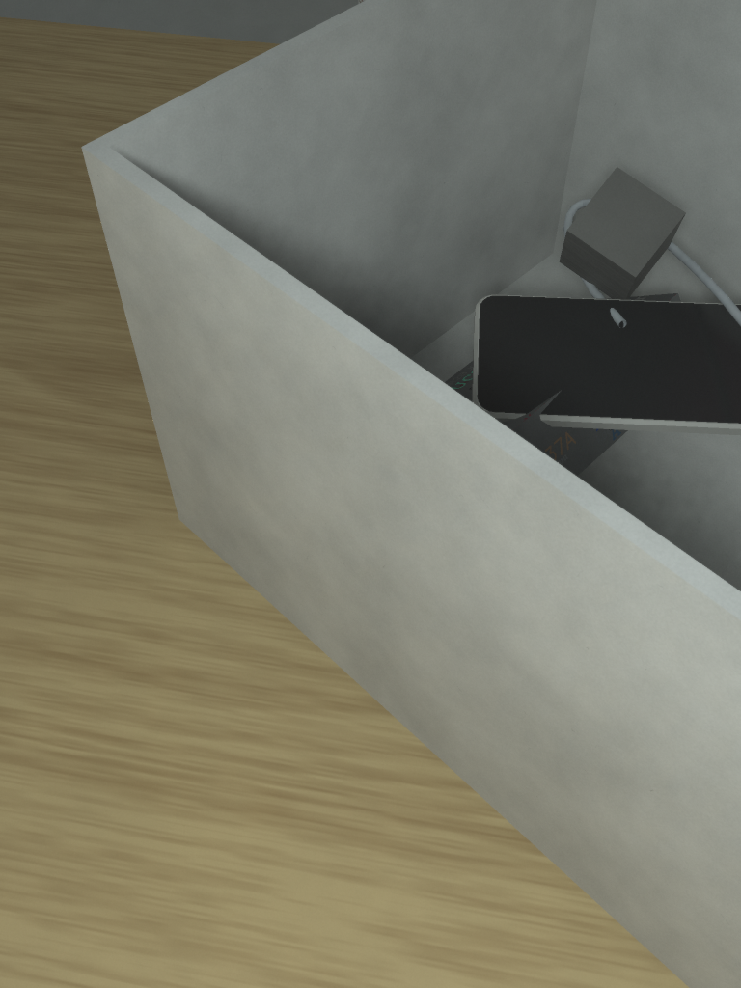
**Can you tell me which is farther away, the block at column 620, row 235 or the spot at pixel column 458, row 334?**
The spot at pixel column 458, row 334.

**From where this photo was taken, how far away is the spot at pixel column 121, row 372? Give it in cm.**
59.3 centimetres.

**Distance of the spot at pixel column 163, row 376 from the lens? Give it in cm.**
42.7 centimetres.

**What's the distance from my viewpoint to the spot at pixel column 154, row 41? Give it in cm.**
80.6 centimetres.

**The spot at pixel column 729, row 526 — depth? Give it in cm.**
52.3 centimetres.

